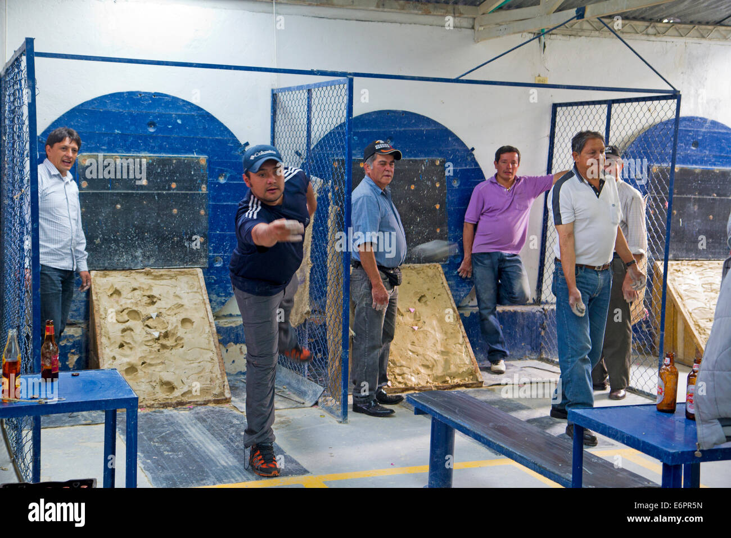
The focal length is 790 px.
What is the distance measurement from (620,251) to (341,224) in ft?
7.43

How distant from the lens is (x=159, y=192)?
728 centimetres

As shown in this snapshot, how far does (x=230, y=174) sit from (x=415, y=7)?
102 inches

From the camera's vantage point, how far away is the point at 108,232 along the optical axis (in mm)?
7109

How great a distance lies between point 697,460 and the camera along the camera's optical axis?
3121mm

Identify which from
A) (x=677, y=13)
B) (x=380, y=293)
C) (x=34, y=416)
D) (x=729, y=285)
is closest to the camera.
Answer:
(x=729, y=285)

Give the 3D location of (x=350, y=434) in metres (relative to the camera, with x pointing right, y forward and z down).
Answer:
(-0.12, 6.12, 1.28)

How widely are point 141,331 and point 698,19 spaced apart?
7.13 metres

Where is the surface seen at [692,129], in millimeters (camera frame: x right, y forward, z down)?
(3877, 9383, -1657)

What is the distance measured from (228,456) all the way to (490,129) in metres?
4.73

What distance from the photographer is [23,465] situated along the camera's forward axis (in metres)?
5.10

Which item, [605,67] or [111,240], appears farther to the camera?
[605,67]

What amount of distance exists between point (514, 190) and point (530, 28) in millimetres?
1574

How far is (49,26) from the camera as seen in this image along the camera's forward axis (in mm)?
6824

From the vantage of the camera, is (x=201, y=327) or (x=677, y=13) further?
(x=677, y=13)

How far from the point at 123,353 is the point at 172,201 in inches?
58.9

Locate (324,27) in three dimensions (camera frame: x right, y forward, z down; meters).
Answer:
(-0.40, 7.76, -2.36)

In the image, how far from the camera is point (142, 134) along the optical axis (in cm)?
721

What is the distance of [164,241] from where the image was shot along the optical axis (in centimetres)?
735

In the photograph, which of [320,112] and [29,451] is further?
[320,112]

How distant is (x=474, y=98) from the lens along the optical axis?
8.47 metres

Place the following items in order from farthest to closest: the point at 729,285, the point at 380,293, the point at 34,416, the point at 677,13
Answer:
the point at 677,13, the point at 380,293, the point at 34,416, the point at 729,285

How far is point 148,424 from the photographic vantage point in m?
6.19
